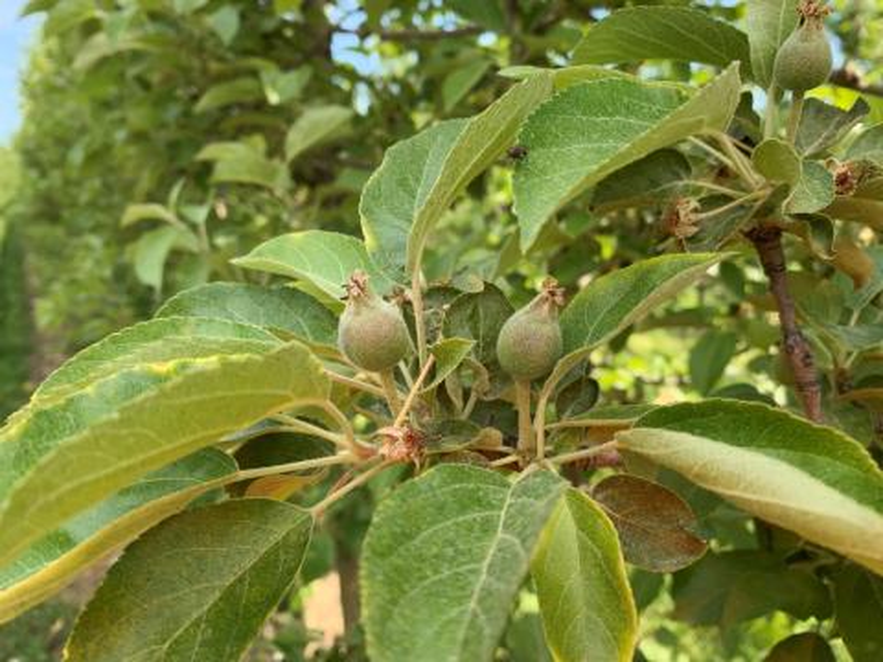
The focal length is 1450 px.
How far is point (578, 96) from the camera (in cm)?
34.0
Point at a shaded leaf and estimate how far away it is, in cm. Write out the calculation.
Position in the image: (606, 136)
Opposite edges: (514, 182), (738, 74)
Size in the image = sqrt((738 - 514)^2 + (182 - 74)^2) = 249 px
Real size ≈ 5.8 cm
Distance from the camera = focal length * real size / size in the image = 1450 * 5.8 / 249 = 33.8 cm
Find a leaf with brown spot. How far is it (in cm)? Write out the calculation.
Position in the image: (650, 523)
Opposite edges: (602, 480), (692, 561)
Size in the image = sqrt((692 - 602)^2 + (561 - 480)^2) = 121 px
Real size ≈ 2.9 cm
Distance from the camera = focal length * real size / size in the image = 1450 * 2.9 / 121 = 34.8 cm
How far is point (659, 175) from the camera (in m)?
0.39
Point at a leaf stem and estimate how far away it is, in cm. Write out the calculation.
Position in the image: (297, 466)
Opposite edges: (236, 477), (355, 456)
Size in the image = sqrt((355 - 236)^2 + (477 - 456)^2) = 121 px
Real size ≈ 2.9 cm
Distance from the camera = focal length * real size / size in the image = 1450 * 2.9 / 121 = 34.8 cm
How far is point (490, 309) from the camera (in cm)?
36.8
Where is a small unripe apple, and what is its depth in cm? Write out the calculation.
Position in the image: (372, 328)
Opposite edges: (352, 276), (389, 368)
Size in the image = sqrt((389 - 352)^2 + (368 - 276)^2) = 99 px
Real size ≈ 2.3 cm
Distance from the camera = focal length * real size / size in the image = 1450 * 2.3 / 99 = 33.7 cm
